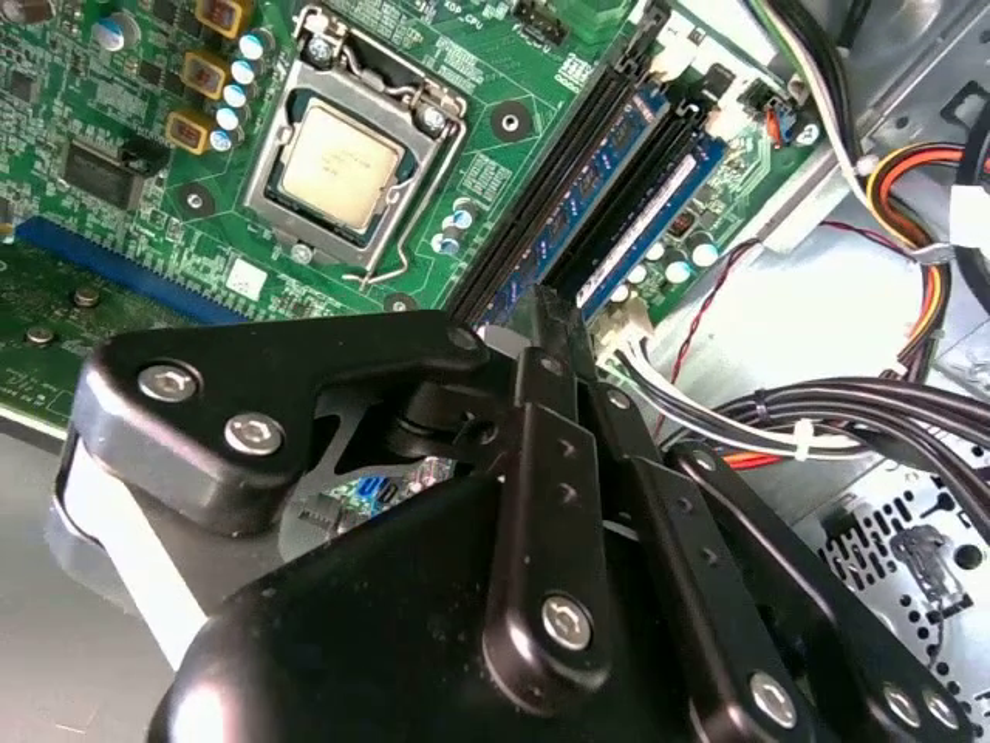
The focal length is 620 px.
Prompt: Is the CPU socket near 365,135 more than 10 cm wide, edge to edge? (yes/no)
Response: no

